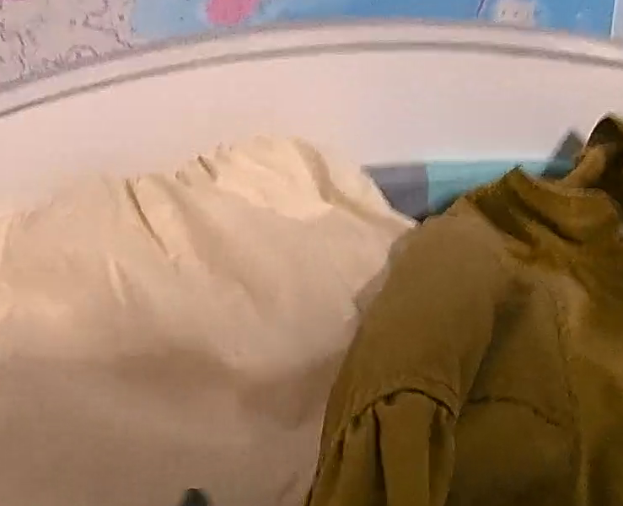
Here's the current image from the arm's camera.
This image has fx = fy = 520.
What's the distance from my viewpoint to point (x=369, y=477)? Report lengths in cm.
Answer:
Approximately 11.3 cm.
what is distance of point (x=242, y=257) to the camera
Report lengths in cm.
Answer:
I'd estimate 26.6 cm.
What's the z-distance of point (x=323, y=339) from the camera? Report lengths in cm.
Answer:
Estimated at 23.2 cm.
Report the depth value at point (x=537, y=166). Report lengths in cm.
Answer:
It's 43.0 cm away.
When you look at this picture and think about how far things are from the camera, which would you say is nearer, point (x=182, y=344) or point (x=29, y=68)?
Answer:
Point (x=182, y=344) sits closer.
